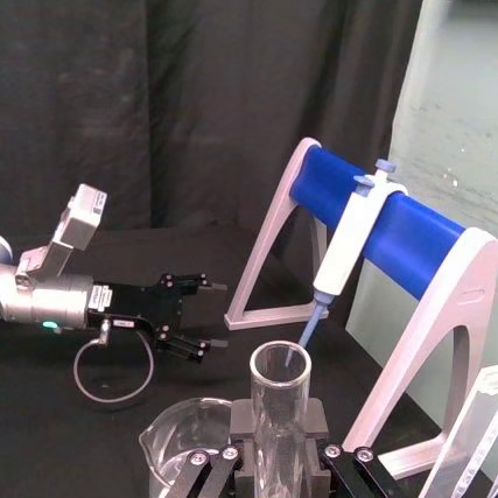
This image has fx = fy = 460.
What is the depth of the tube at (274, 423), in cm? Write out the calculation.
Actual size ≈ 1.5 cm
Opposite edges: (253, 423), (303, 423)
Apparent size = 303 - 253 = 50 px
Distance from the camera = focal length * actual size / apparent size = 460 * 1.5 / 50 = 13.8 cm
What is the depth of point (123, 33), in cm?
72.4
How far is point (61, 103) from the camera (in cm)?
74.8
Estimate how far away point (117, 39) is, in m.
0.73
